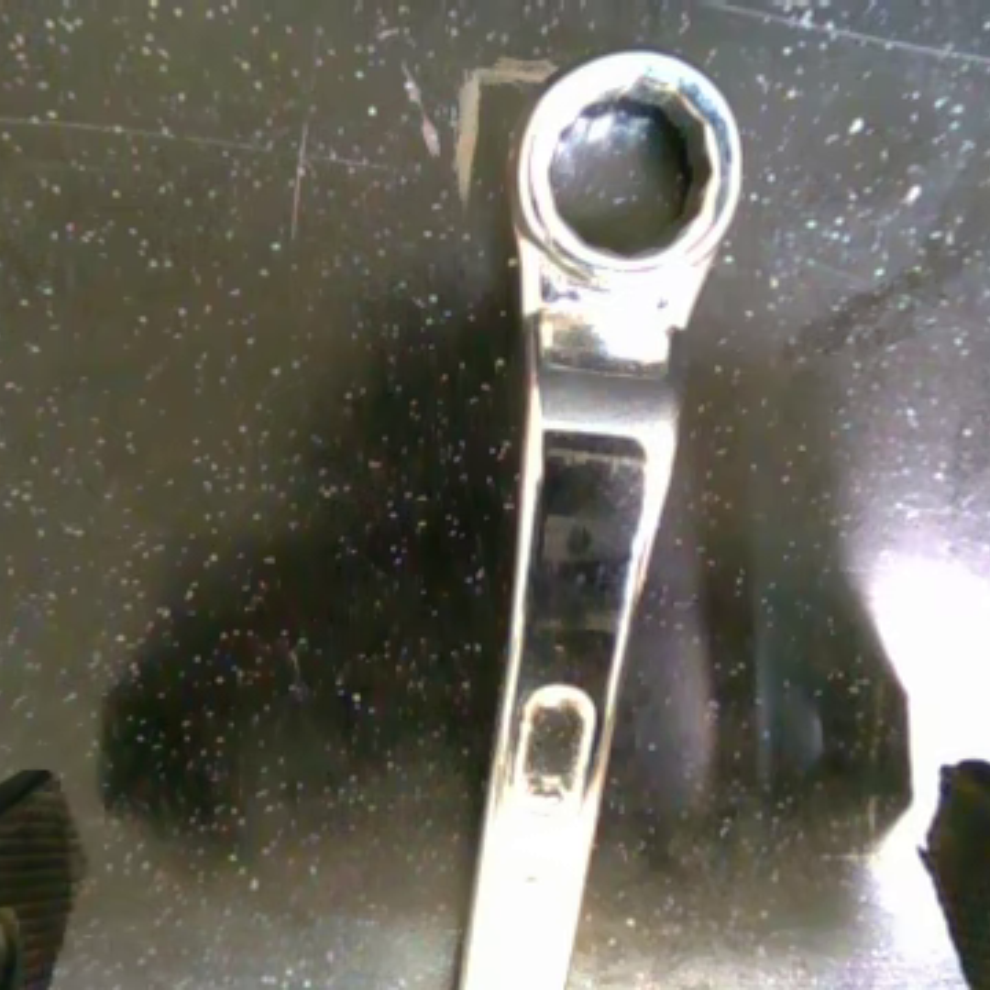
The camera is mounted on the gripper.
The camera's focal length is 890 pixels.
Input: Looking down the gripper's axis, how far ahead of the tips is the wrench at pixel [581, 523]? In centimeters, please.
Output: Moving straight along its axis, the tool tip reaches the level of the wrench at pixel [581, 523] after 1.0 cm.
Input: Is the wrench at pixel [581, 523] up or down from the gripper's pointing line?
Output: In gripper coordinates, pointing straight at the wrench at pixel [581, 523] requires the gripper to move up.
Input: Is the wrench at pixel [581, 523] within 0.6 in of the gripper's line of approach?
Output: No.
